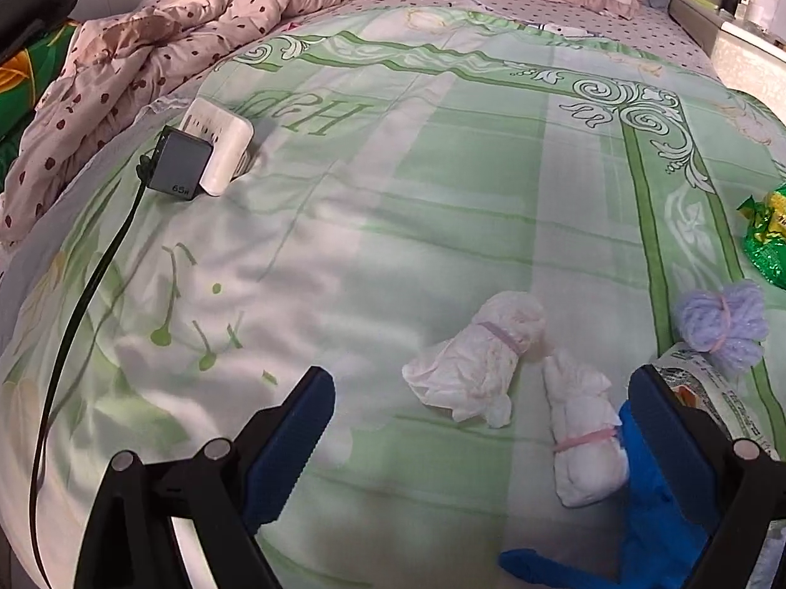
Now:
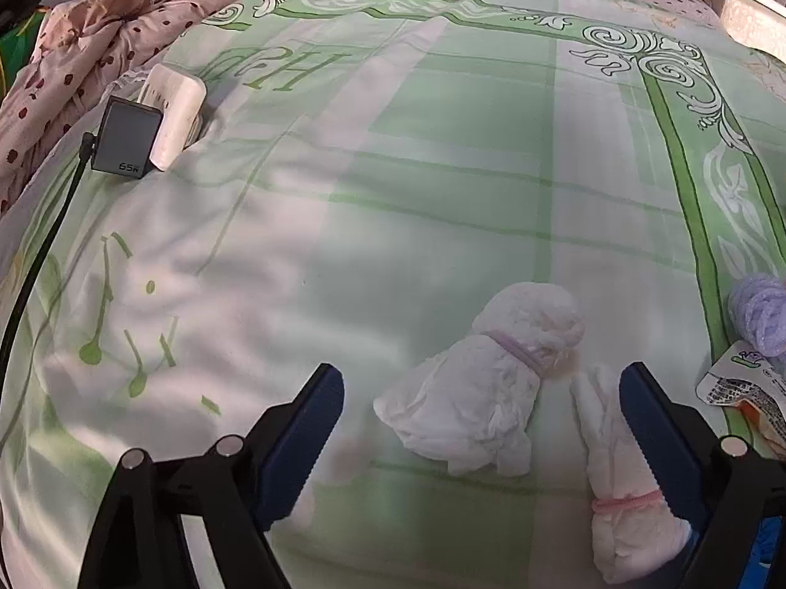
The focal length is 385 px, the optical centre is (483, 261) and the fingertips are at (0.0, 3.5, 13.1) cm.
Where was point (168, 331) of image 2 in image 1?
[234, 322]
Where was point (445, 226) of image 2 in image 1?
[452, 251]
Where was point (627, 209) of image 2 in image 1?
[595, 241]
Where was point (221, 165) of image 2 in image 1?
[271, 196]
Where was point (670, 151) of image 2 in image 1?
[637, 193]
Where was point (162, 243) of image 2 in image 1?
[224, 255]
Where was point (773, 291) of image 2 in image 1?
[704, 301]
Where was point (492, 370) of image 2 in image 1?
[484, 347]
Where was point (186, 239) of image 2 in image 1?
[247, 254]
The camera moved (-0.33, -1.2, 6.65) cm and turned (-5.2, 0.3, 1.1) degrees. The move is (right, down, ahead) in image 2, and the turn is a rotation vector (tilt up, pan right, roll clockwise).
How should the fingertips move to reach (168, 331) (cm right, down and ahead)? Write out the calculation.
In image 1: (234, 322)
Lens distortion: too large to triangulate
Estimated depth ≈ 13.9 cm
Right of the camera ≈ -15.5 cm
Down from the camera ≈ 3.4 cm
From the fingertips = (right, down, depth) - fingertips = (-15.5, 3.4, 13.9) - (0.0, 3.5, 13.1) = (-15.5, -0.1, 0.8) cm
Between the fingers? no
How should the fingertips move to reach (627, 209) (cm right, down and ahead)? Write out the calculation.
In image 1: (595, 241)
Lens distortion: too large to triangulate
Estimated depth ≈ 22.2 cm
Right of the camera ≈ 8.8 cm
Down from the camera ≈ -3.2 cm
From the fingertips = (right, down, depth) - fingertips = (8.8, -3.2, 22.2) - (0.0, 3.5, 13.1) = (8.8, -6.7, 9.1) cm
Between the fingers? no
